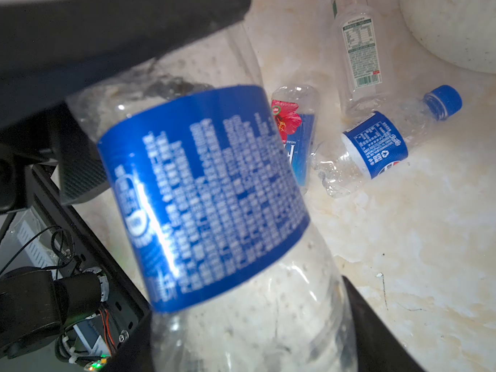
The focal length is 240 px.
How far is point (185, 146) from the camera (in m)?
0.054
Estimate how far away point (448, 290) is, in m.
0.246
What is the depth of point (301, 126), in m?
0.275
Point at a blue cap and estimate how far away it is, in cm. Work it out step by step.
Position in the image: (444, 101)
Edge pixels: (435, 89), (453, 114)
Size in pixels = √((453 - 435)² + (114 - 89)²) = 31 px
Actual size ≈ 2.9 cm
Depth = focal length × actual size / size in pixels = 240 × 2.9 / 31 = 22.5 cm
